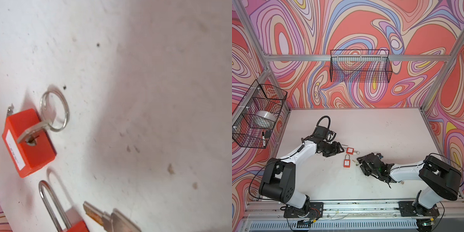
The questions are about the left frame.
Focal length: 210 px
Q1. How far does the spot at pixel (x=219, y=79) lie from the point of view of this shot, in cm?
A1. Maybe 5.8 cm.

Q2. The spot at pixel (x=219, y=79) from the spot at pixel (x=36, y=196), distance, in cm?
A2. About 22.8 cm.

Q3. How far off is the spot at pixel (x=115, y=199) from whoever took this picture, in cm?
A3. Somewhere near 11.0 cm.

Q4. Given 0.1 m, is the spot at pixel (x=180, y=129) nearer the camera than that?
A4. yes

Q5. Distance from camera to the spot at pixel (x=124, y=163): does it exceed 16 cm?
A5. no

